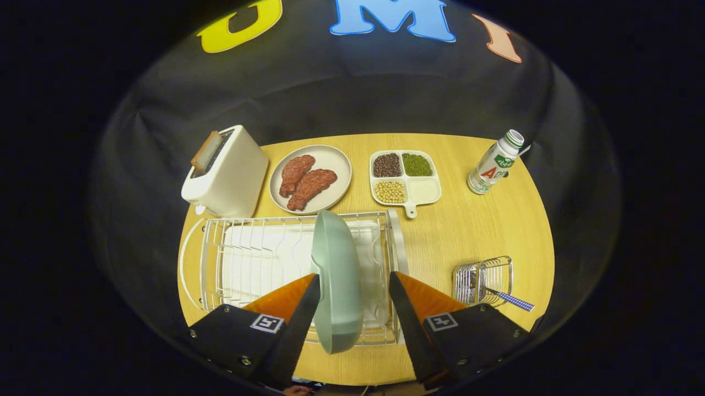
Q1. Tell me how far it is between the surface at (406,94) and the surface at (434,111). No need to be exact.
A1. The surface at (406,94) and the surface at (434,111) are 12 cm apart.

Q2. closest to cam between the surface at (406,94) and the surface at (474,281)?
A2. In this photo, of the surface at (406,94) and the surface at (474,281), the one closer to the camera is the surface at (474,281).

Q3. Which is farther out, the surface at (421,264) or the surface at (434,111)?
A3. Ranking the surface at (421,264) and the surface at (434,111) by depth, the farther comes out as the surface at (434,111).

